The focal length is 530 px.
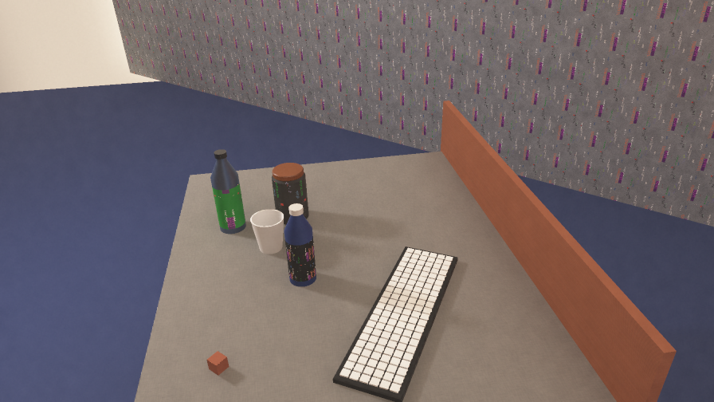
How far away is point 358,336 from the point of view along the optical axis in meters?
1.040

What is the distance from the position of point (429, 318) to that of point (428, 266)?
16.9 centimetres

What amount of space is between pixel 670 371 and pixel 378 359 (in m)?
1.605

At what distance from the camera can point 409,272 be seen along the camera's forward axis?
3.946 ft

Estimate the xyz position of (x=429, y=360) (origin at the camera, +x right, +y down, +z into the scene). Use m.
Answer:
(0.138, 0.300, 1.001)

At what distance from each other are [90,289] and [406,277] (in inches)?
77.32

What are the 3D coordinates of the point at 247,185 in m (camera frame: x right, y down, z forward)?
(-0.334, -0.047, 1.616)

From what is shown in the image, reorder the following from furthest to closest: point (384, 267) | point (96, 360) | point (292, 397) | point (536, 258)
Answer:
point (96, 360)
point (384, 267)
point (536, 258)
point (292, 397)

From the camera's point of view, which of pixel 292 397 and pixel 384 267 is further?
pixel 384 267

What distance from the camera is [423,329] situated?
104.8 cm

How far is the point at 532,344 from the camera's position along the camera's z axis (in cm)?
102.8

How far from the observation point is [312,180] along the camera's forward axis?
1.631m

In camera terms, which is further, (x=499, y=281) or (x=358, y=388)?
(x=499, y=281)

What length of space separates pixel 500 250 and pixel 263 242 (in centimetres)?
57.9

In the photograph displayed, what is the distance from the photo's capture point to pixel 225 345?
3.434ft

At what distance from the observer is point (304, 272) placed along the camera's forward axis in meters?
1.177

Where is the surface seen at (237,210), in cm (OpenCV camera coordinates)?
(-30.7, 2.4, 136.5)

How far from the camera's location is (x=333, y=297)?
116.0cm

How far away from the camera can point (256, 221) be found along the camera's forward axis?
131.1cm

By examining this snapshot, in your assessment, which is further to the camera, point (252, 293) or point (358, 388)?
point (252, 293)

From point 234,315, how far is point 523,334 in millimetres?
593

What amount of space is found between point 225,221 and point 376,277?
430 millimetres

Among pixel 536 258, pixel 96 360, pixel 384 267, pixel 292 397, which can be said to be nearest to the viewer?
pixel 292 397
